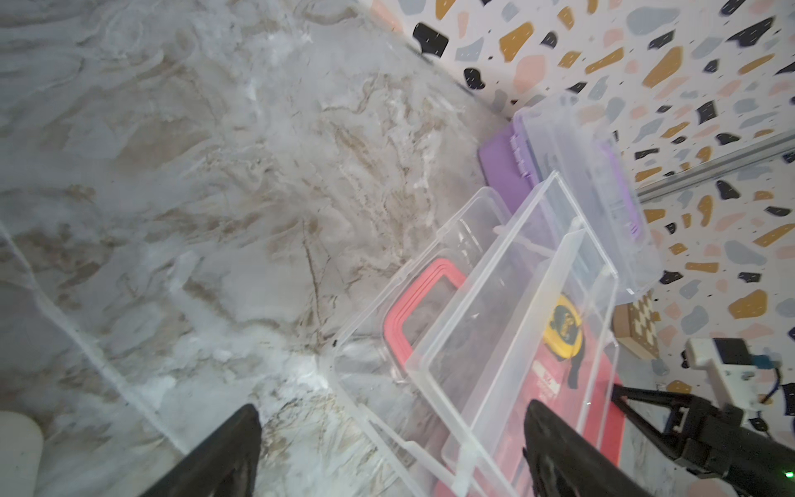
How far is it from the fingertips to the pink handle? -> The pink handle is 24.6 cm away.
